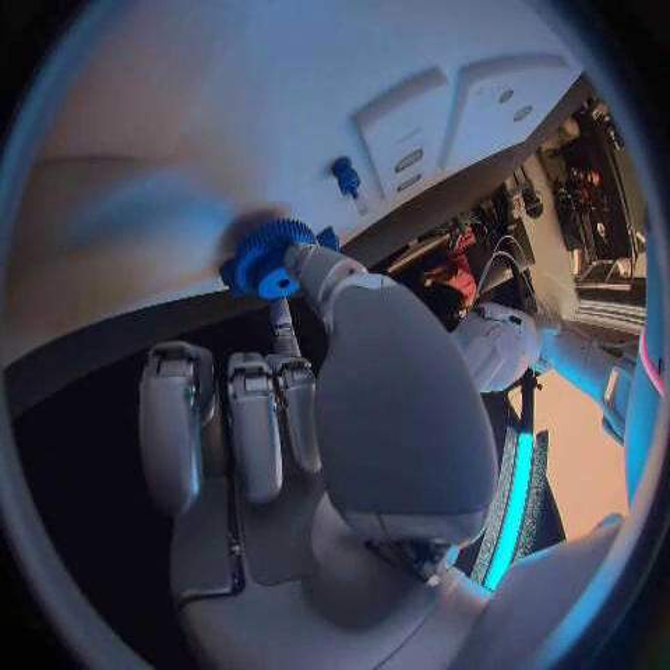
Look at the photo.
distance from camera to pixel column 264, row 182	8.8 centimetres
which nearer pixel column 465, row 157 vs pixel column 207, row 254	pixel column 207, row 254
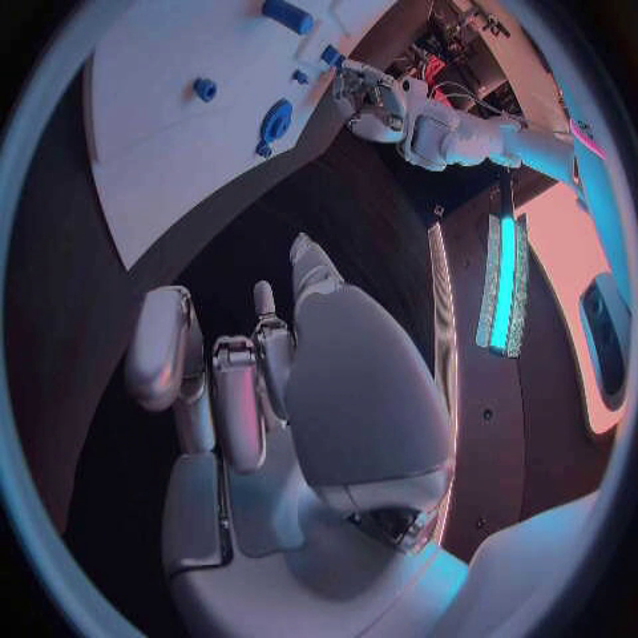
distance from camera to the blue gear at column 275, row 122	19.7 centimetres
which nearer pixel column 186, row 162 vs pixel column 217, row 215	pixel column 186, row 162
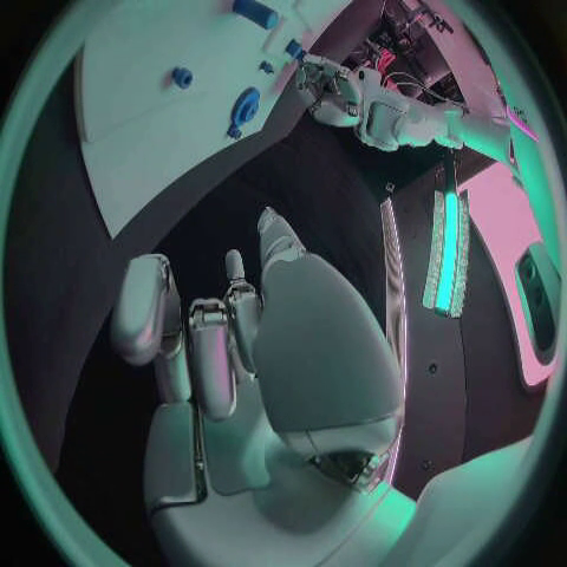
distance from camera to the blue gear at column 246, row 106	19.5 centimetres
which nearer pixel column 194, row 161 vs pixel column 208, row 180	pixel column 194, row 161
